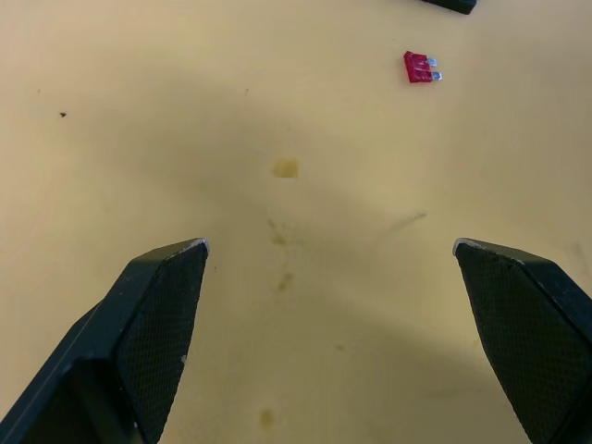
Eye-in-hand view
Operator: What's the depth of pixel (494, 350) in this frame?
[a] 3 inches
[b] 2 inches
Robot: a
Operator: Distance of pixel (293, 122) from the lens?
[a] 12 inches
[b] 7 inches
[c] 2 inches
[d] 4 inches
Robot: b
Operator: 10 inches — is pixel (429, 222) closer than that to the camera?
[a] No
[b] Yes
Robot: b
